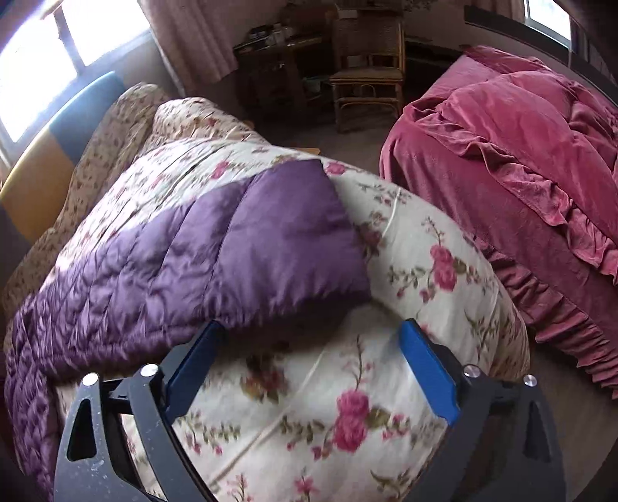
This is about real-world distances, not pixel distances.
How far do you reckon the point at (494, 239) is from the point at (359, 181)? 31.1 cm
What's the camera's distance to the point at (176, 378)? 7.2 cm
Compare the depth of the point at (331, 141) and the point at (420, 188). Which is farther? the point at (331, 141)
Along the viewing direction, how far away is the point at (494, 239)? 31.8 cm
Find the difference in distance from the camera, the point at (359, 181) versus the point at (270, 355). 5.8 cm
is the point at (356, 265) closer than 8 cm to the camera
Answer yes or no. no
